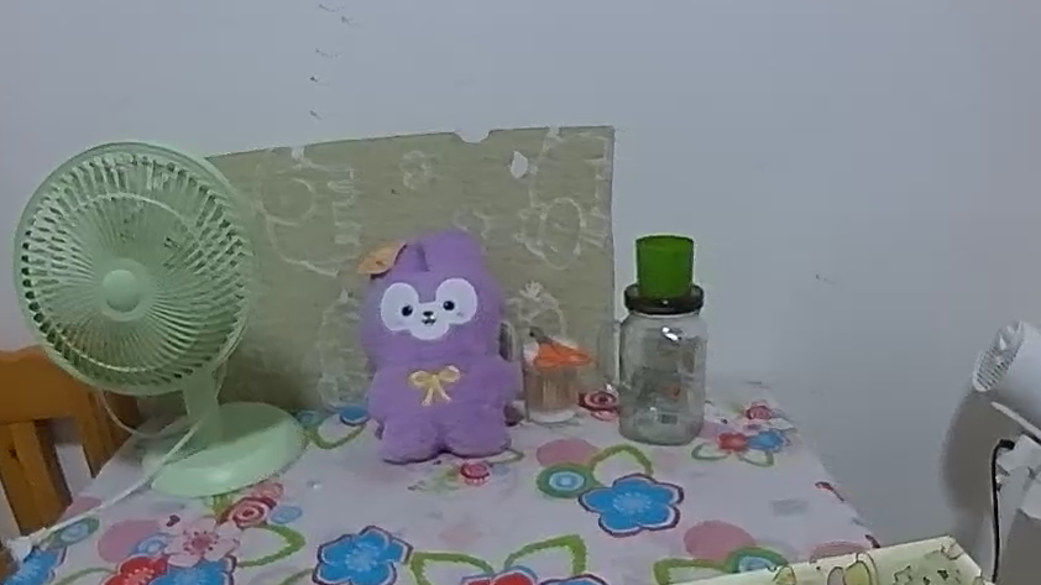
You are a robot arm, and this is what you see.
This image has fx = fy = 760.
Loading items starting from the right side of the image, is the purple plush toy loaded after or before the green lid?
A. before
B. after

B. after

If a sheet slid horizontally across the camera's lens and covered the green lid before the purple plush toy, which side did it come in from, right or left?
A. left
B. right

B. right

Discarding the one that sits higher in the picture, which of the green lid or the purple plush toy is kept?
A. the green lid
B. the purple plush toy

B. the purple plush toy

In standard image coordinates, where y grows downward, which of the green lid or the purple plush toy has the larger y value?
A. the green lid
B. the purple plush toy

B. the purple plush toy

